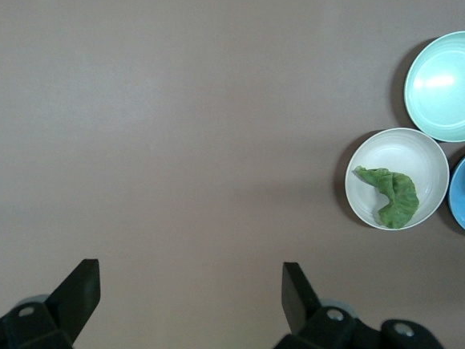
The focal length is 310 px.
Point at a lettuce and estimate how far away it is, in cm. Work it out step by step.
Pixel: (390, 195)
Opposite edges: (379, 168), (407, 222)
Size in pixels = sqrt((407 - 379)^2 + (222 - 168)^2) = 61 px
Actual size ≈ 11.9 cm
Depth = focal length * actual size / size in pixels = 310 * 11.9 / 61 = 60.5 cm
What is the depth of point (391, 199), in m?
0.588
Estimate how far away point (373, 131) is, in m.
0.598
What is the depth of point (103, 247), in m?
0.630
